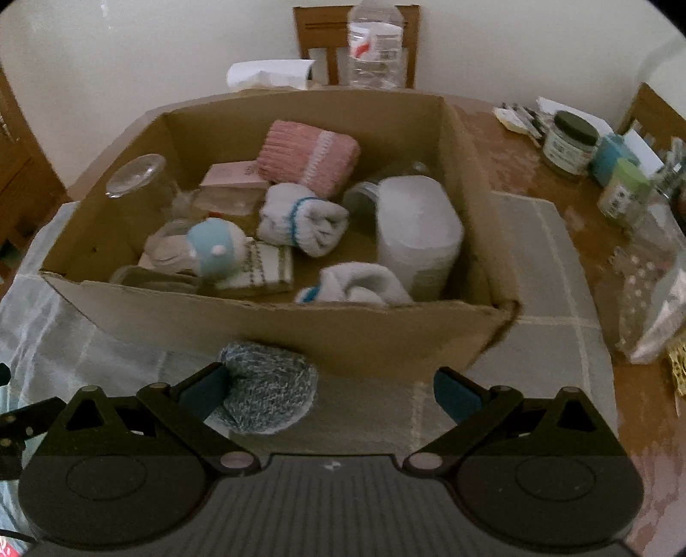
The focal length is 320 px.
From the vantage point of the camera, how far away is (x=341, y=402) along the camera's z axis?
0.204 metres

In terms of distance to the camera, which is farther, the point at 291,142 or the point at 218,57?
the point at 218,57

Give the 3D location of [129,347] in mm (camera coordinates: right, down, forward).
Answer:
(-177, 46, 235)

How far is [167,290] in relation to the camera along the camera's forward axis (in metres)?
0.220

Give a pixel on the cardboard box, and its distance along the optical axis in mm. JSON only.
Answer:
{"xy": [275, 326], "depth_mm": 141}

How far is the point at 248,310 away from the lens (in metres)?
0.130

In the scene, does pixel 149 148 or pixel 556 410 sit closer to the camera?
pixel 556 410

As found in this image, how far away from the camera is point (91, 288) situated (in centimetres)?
14.0

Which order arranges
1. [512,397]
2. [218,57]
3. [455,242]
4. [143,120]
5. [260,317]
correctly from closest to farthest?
[512,397] < [260,317] < [455,242] < [143,120] < [218,57]

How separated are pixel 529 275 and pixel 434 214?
13.6 cm

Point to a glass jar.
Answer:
(135, 175)

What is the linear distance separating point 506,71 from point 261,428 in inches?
47.47

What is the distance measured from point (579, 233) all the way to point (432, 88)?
0.893 m

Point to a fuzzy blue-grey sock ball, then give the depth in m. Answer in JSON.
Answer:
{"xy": [268, 392], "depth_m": 0.138}

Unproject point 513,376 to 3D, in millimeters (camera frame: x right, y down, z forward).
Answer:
(132, 60, 201)

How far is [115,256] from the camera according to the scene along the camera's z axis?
233 millimetres

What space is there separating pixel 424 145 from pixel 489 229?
0.163 m

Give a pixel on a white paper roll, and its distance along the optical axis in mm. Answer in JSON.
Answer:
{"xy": [418, 233], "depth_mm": 174}

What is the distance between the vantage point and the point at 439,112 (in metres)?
0.240

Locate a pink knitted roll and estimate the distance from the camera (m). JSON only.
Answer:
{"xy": [311, 156], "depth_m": 0.264}

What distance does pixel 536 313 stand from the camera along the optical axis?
0.226 metres

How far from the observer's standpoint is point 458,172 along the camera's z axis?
0.205m
